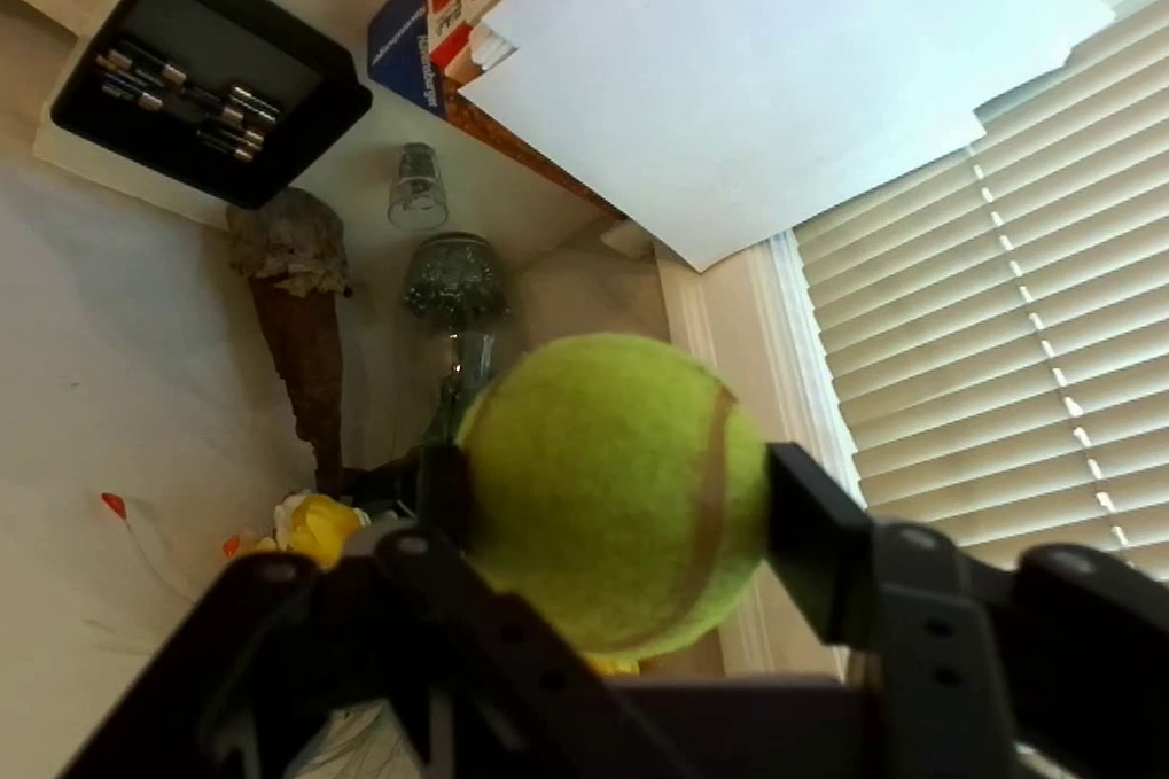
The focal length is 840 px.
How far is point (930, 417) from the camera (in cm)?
56.2
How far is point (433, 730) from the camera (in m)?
0.107
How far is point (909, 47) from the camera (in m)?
0.498
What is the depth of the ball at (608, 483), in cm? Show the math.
True size ≈ 5.8 cm
Edge pixels: (489, 389), (744, 590)
Size in pixels = sqrt((744 - 489)^2 + (590 - 389)^2) = 325 px
Depth = focal length * true size / size in pixels = 840 * 5.8 / 325 = 15.0 cm
